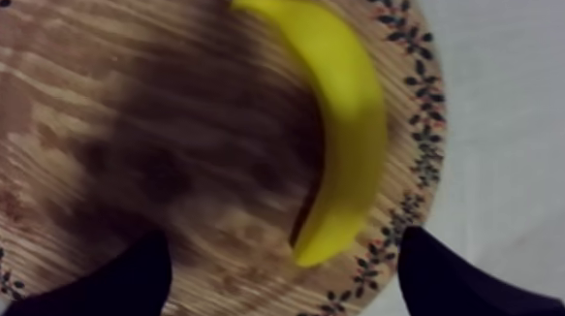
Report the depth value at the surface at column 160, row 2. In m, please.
0.167 m.
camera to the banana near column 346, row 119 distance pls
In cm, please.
17.2 cm.
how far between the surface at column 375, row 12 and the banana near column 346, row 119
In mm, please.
65 mm.
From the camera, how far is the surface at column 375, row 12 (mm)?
186 mm.
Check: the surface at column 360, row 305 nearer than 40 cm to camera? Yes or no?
Yes.
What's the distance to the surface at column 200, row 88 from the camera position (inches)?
7.2 in.
